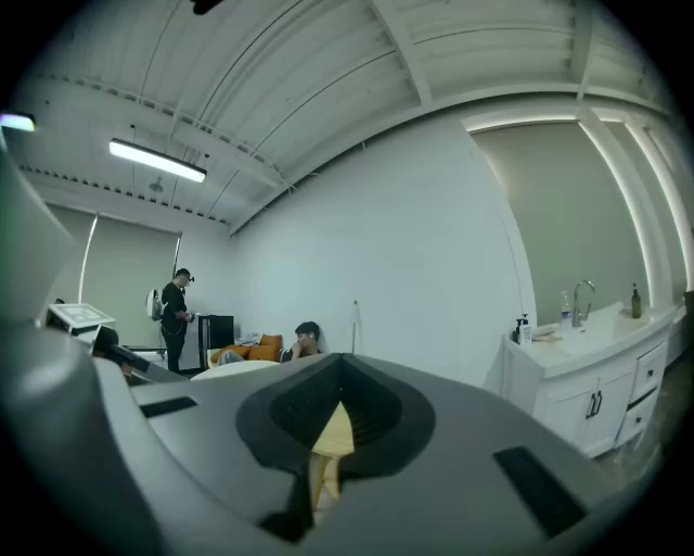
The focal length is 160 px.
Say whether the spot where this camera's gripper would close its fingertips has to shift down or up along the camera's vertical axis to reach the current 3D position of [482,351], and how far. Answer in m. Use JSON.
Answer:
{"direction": "down", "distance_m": 0.384}

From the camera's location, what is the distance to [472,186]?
2.848ft

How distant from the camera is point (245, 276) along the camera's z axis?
235.9 centimetres

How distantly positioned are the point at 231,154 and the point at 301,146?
76.3cm

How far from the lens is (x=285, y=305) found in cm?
172.3

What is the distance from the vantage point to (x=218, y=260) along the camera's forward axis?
252.8 cm

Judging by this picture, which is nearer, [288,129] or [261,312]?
[288,129]

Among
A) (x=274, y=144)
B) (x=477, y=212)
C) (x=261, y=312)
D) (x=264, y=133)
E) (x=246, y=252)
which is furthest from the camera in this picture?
(x=246, y=252)

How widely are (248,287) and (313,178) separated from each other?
5.830 ft

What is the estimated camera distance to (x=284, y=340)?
5.512ft

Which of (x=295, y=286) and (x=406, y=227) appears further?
(x=295, y=286)

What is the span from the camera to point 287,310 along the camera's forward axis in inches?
66.79

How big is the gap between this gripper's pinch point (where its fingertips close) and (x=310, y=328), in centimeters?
136.0

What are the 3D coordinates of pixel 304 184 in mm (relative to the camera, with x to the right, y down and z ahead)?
(-520, -1130, 1815)

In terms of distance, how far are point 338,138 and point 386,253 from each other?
50.75 inches

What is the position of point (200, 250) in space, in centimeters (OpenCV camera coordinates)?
(-254.5, -46.2, 227.4)

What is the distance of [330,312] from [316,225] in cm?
86.5

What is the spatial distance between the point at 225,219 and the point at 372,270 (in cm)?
300.6

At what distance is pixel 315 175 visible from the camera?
1.725 m

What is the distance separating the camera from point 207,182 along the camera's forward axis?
164.6cm

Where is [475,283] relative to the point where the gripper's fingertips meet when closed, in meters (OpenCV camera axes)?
(0.770, -0.011, 0.724)

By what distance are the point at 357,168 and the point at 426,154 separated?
2.103 ft

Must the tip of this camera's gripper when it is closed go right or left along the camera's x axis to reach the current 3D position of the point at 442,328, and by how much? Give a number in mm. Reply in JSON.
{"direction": "right", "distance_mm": 598}

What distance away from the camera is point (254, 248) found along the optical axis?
2288 millimetres

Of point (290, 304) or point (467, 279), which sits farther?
point (290, 304)

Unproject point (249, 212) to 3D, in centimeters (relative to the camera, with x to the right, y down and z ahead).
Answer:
(-152.6, -101.7, 227.4)

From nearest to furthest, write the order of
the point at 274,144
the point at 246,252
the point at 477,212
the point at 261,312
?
1. the point at 477,212
2. the point at 274,144
3. the point at 261,312
4. the point at 246,252
